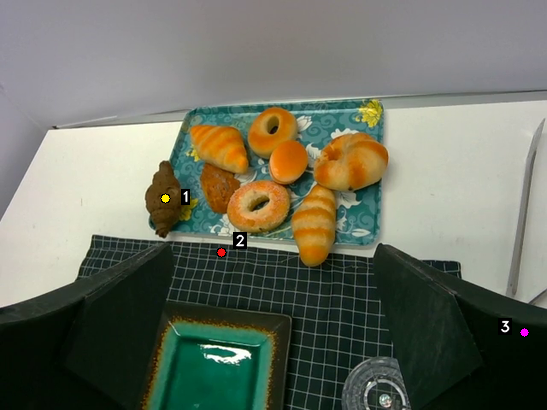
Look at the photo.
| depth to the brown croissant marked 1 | 53.3 centimeters. |
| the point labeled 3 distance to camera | 5.8 centimeters. |
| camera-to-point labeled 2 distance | 52.4 centimeters. |
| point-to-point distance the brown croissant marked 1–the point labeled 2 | 12.4 centimeters. |
